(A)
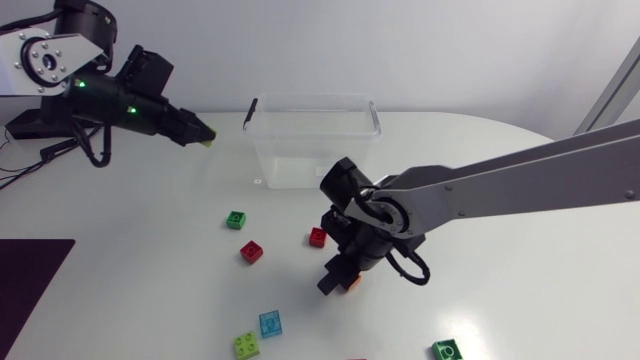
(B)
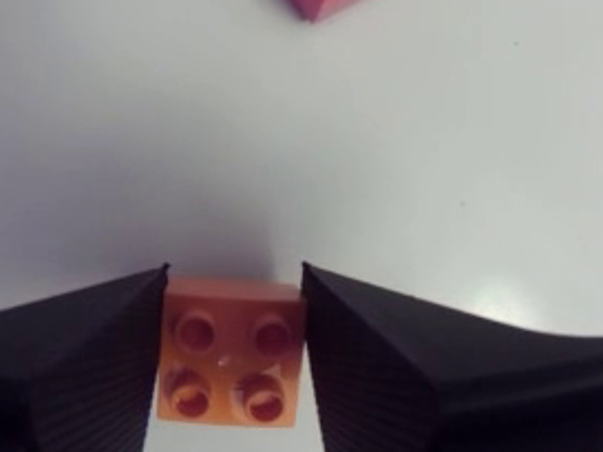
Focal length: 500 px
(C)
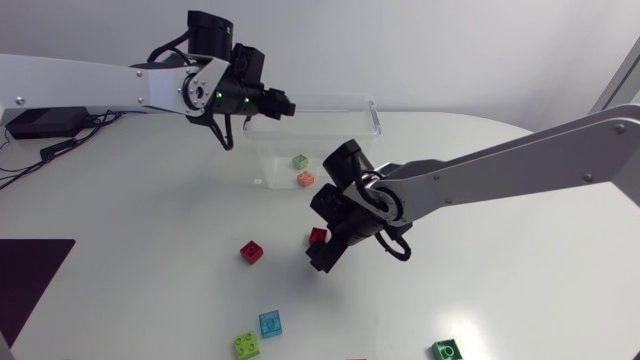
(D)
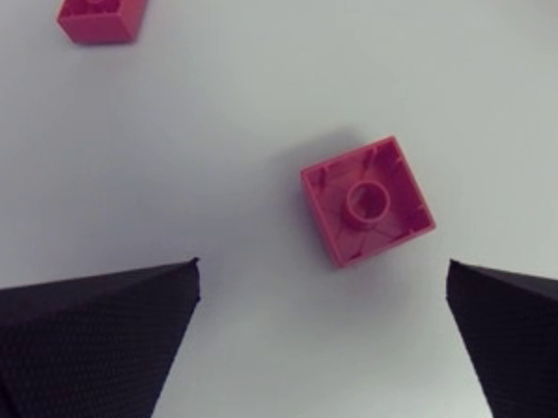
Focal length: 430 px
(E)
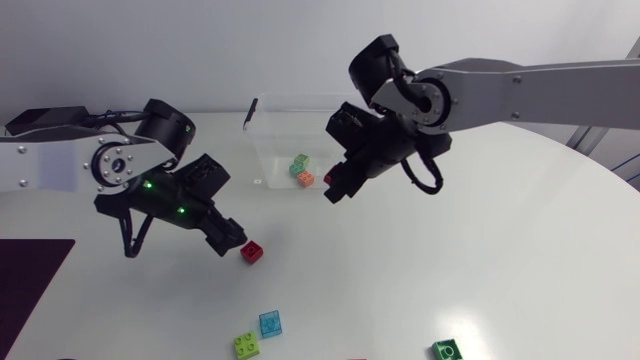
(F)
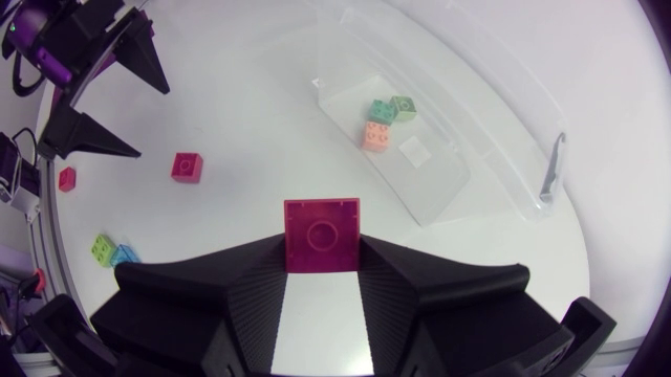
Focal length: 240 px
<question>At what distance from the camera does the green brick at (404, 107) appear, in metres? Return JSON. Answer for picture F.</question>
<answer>{"result_m": 0.321}</answer>
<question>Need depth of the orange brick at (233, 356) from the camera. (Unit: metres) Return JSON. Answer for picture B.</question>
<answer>{"result_m": 0.103}</answer>
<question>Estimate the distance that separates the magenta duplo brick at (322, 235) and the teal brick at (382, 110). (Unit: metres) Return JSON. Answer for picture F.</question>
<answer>{"result_m": 0.256}</answer>
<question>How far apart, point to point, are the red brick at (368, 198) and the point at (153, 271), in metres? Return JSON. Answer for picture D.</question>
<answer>{"result_m": 0.069}</answer>
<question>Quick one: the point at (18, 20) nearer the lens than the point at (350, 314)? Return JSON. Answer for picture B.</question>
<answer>{"result": false}</answer>
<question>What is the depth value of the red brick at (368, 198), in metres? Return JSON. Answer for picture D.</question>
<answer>{"result_m": 0.129}</answer>
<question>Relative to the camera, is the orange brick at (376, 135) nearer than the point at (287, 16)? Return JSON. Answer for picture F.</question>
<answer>{"result": true}</answer>
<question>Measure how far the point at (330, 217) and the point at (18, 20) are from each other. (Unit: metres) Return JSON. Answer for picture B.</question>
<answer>{"result_m": 0.107}</answer>
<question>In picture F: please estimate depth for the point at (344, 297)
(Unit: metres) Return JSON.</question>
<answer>{"result_m": 0.234}</answer>
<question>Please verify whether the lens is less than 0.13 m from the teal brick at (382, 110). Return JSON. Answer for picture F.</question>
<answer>{"result": false}</answer>
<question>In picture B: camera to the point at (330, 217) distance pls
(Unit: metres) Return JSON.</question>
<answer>{"result_m": 0.135}</answer>
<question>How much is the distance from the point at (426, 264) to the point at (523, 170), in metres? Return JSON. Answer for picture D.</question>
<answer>{"result_m": 0.055}</answer>
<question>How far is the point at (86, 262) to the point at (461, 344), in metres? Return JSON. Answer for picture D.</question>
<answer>{"result_m": 0.138}</answer>
